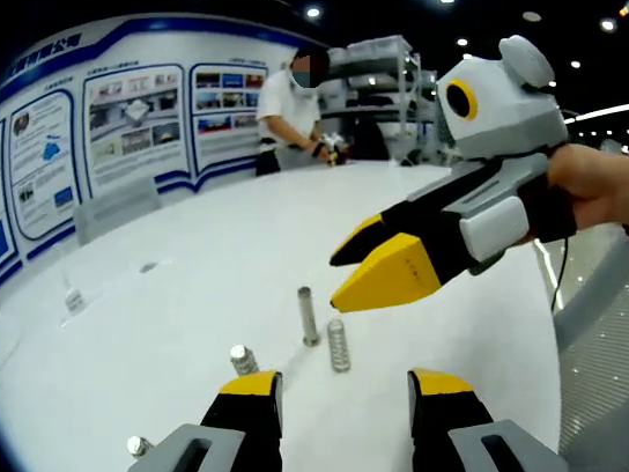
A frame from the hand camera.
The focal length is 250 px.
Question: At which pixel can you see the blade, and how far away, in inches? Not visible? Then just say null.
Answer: null

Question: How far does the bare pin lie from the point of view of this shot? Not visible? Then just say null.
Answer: 7.8 inches

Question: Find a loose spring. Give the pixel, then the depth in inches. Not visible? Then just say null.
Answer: (338, 345), 7.7 inches

